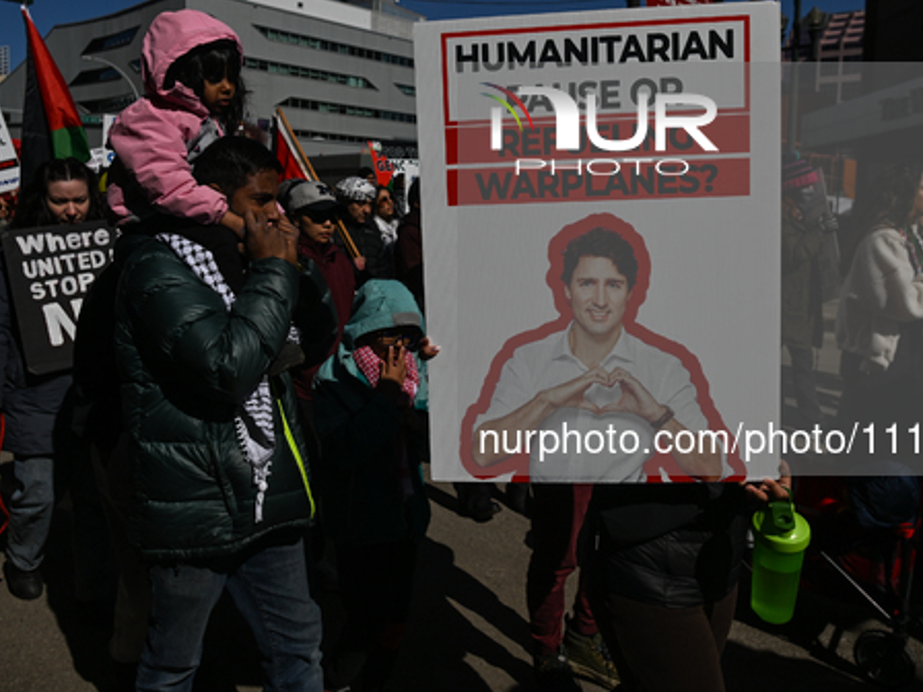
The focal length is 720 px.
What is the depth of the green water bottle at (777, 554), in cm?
203.3
